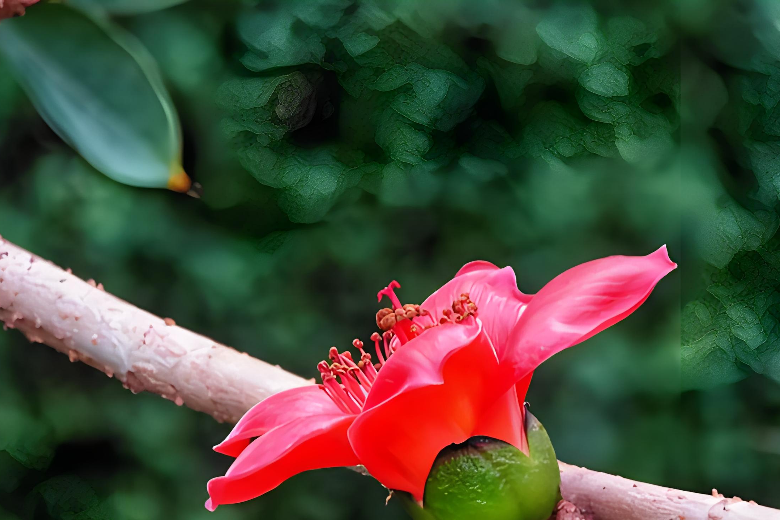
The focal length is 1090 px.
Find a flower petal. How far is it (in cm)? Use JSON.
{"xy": [582, 307], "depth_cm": 24.0}
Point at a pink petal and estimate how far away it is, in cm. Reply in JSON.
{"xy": [434, 406], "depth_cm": 23.5}
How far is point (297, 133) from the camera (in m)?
0.389
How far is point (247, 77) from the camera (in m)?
0.387
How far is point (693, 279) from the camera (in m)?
0.382
